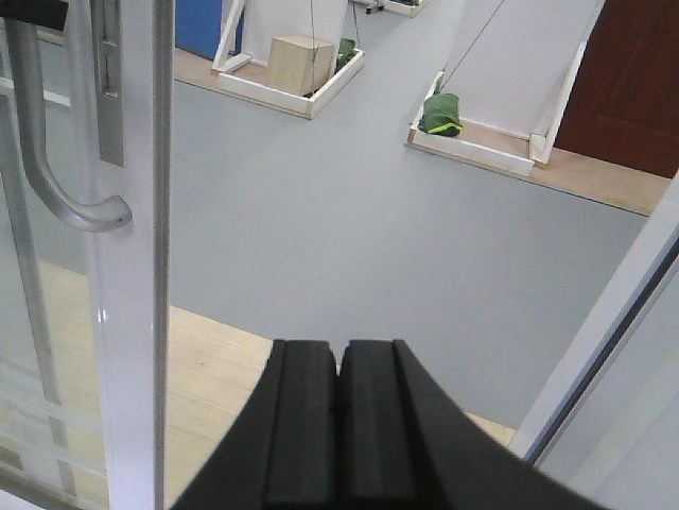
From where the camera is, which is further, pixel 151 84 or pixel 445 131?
pixel 445 131

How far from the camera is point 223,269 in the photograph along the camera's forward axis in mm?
1640

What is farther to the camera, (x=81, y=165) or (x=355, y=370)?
(x=81, y=165)

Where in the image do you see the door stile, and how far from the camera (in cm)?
(134, 320), 60.9 cm

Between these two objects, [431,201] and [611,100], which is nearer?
[431,201]

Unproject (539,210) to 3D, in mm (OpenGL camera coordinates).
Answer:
(883, 111, -2322)

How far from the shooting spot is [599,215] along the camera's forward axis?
2.390 m

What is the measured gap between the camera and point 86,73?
425 mm

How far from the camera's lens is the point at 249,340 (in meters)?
1.392

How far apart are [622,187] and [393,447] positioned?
302.2 cm

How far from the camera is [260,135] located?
244.5 cm

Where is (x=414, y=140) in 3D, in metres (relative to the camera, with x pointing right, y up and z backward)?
(0.383, 0.482, -2.654)

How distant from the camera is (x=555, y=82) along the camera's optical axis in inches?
112.07

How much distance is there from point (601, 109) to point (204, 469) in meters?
3.200

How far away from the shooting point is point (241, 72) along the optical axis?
3.058 m

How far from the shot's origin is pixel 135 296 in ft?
1.914

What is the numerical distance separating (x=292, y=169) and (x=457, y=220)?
72.2cm

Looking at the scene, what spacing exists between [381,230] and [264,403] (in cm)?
190.0
